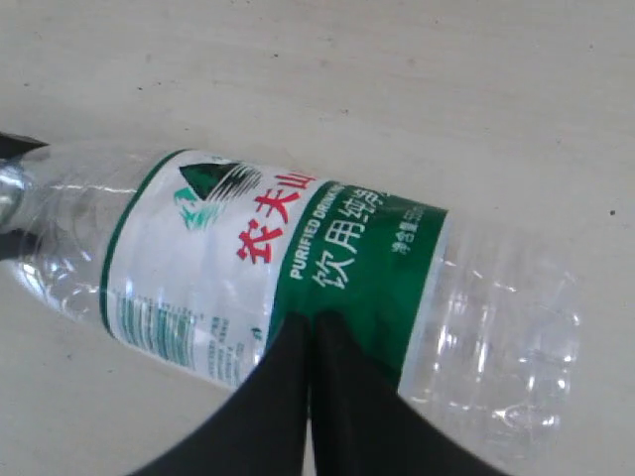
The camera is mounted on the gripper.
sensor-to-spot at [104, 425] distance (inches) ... 7.7
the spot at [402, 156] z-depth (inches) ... 7.2
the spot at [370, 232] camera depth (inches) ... 4.7
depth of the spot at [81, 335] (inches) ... 8.0
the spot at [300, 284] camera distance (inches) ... 4.6
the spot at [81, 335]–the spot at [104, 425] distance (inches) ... 1.5
